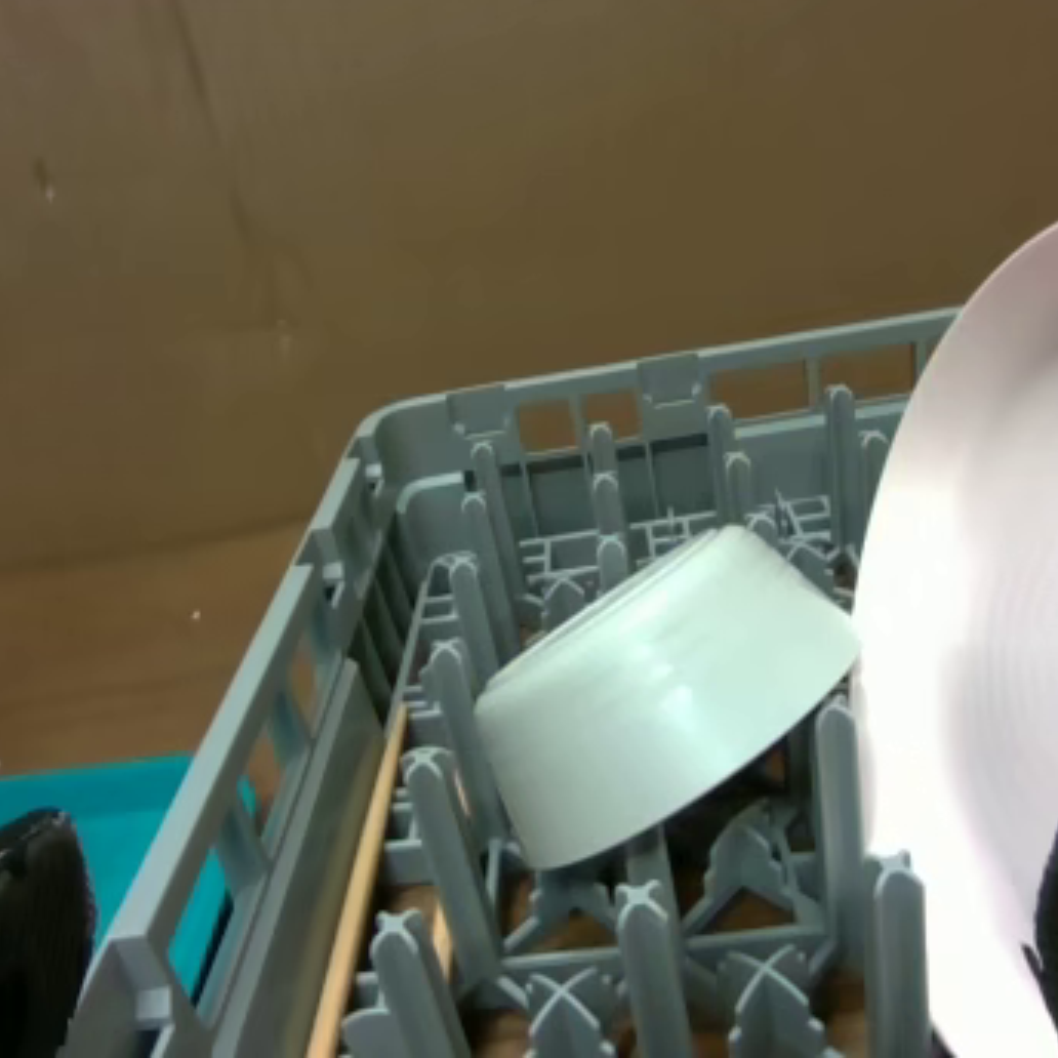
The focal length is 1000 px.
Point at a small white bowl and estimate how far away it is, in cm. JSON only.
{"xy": [675, 678], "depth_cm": 23.9}
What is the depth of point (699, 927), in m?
0.284
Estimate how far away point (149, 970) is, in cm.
20.8
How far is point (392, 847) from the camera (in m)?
0.335
